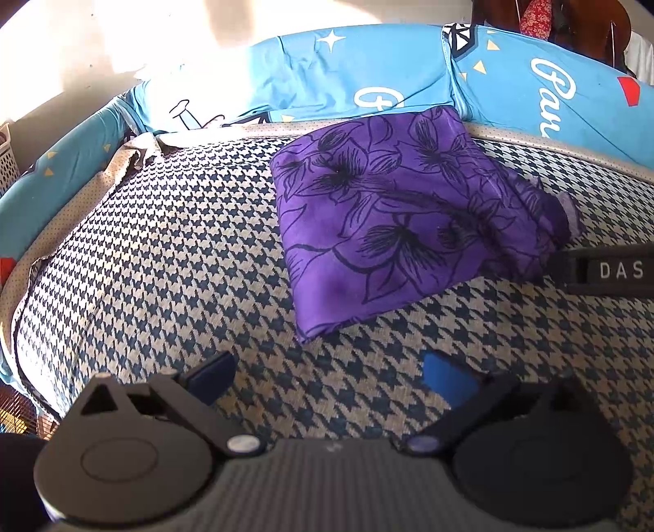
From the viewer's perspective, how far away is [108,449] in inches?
1.80

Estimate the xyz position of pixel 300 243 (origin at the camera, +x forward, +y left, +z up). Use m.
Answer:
(0.244, 0.026, 0.031)

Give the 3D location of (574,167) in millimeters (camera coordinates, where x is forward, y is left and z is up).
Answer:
(314, -349, 164)

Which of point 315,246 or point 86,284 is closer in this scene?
point 315,246

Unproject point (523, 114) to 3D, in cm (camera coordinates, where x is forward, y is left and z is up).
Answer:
(35.3, -29.7, 26.1)

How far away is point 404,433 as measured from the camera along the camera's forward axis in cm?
17.9

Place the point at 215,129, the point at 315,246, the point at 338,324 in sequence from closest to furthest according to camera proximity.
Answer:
1. the point at 338,324
2. the point at 315,246
3. the point at 215,129

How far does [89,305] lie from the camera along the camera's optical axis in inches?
11.44

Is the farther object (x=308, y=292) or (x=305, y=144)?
(x=305, y=144)

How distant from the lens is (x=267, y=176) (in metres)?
0.392

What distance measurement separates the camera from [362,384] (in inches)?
8.15

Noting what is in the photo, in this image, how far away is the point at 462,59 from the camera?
33.7cm

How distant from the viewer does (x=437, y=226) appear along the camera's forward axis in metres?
0.225

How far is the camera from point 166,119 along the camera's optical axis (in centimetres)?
52.5

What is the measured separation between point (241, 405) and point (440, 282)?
17.0cm

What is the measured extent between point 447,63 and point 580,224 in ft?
1.005

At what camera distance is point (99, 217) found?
421 millimetres

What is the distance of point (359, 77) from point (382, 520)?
20.27 inches

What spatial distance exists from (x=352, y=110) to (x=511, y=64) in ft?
0.895

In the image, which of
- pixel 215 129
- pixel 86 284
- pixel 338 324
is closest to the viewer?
pixel 338 324

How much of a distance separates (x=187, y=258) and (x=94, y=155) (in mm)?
438

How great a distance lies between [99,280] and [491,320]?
1.476 ft
